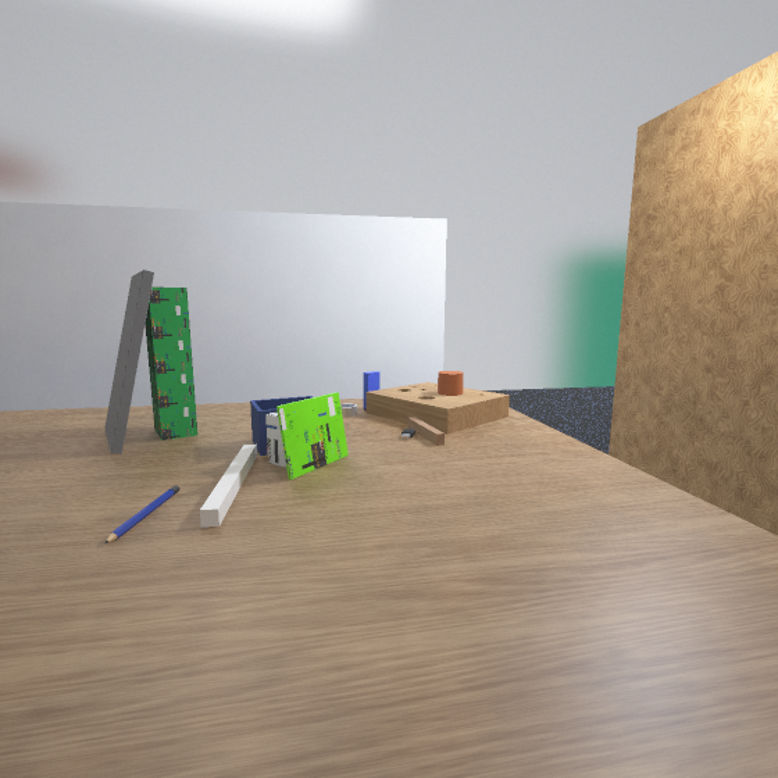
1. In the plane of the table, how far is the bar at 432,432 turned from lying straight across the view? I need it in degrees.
70 deg
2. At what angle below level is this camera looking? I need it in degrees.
10 deg
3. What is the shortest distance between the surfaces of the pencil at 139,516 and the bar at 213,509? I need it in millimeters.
45mm
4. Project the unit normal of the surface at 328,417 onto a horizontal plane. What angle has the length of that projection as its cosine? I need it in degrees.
10 deg
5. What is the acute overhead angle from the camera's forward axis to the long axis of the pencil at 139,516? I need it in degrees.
3 deg
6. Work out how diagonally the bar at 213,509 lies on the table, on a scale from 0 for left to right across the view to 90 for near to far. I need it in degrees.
83 deg
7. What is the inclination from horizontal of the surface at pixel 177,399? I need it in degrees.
90 deg
